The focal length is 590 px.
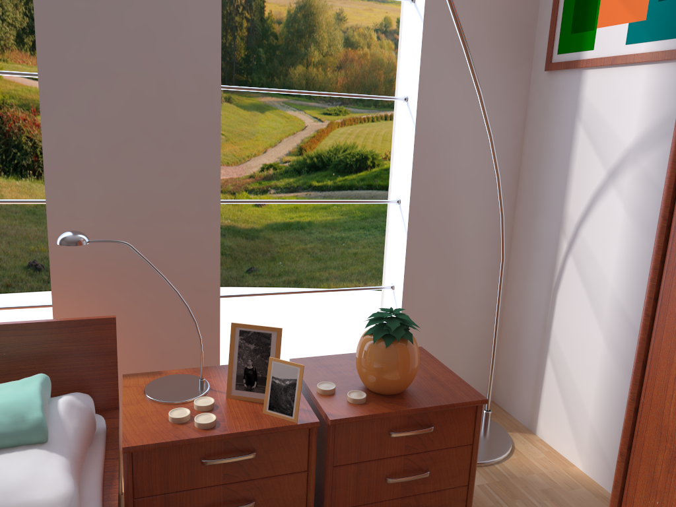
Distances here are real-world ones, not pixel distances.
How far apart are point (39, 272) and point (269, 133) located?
171 cm

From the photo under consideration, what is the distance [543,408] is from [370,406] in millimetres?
997

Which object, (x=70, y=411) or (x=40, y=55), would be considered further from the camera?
(x=40, y=55)

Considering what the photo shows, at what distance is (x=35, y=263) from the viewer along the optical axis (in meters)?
3.68

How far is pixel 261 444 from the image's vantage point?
4.48ft

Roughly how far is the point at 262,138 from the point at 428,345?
2.08 meters

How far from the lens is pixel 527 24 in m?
2.13

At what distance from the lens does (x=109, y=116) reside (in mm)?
1734

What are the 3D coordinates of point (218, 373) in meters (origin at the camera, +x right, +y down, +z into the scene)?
(-0.33, 0.33, 1.61)

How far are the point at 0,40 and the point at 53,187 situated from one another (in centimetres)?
221

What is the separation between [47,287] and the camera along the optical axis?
12.3ft

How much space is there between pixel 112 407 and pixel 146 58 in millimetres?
1024

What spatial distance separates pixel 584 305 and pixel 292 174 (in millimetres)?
2366

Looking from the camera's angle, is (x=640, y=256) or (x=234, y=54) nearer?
(x=640, y=256)

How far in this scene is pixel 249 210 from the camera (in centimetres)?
394

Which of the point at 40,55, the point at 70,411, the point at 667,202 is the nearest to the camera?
the point at 667,202

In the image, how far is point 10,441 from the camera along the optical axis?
1.25 meters

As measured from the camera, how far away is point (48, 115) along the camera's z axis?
5.51 ft

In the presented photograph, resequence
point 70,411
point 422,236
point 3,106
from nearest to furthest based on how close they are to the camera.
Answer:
point 70,411 → point 422,236 → point 3,106

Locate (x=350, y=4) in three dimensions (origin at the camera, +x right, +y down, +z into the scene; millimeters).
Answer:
(81, -1572, 3702)

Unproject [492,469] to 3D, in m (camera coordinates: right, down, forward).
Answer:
(0.52, 0.73, 1.98)

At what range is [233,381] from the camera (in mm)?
1472
